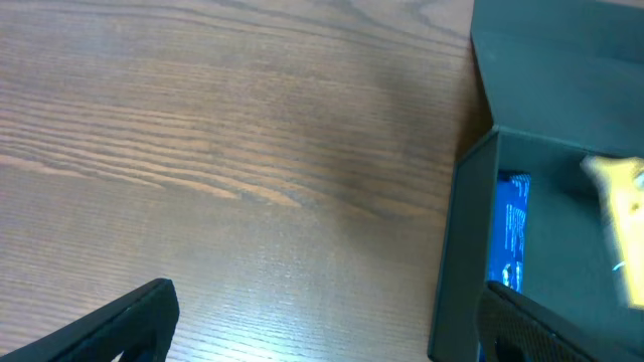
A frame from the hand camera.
**How far are the gripper fingertips from the lid (centimetres)?**
42.1

